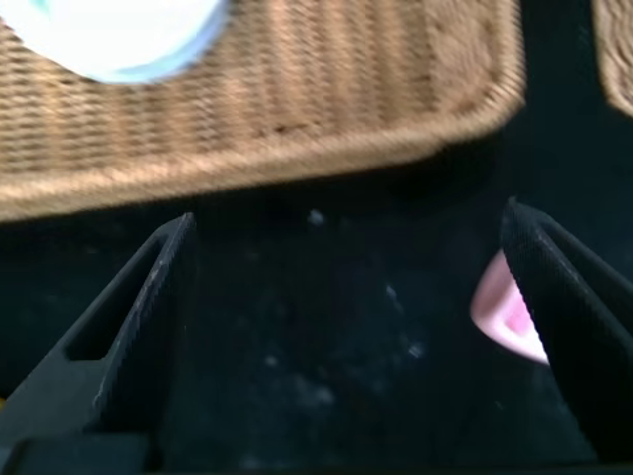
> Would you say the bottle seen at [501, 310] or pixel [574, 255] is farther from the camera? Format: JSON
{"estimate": "bottle seen at [501, 310]"}
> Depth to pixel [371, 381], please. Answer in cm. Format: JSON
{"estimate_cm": 23.3}
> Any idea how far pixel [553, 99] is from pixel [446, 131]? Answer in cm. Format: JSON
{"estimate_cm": 11.9}
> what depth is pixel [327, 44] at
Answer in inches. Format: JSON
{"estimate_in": 8.7}
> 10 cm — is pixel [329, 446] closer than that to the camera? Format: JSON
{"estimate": false}
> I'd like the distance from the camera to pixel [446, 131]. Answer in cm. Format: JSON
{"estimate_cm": 16.6}
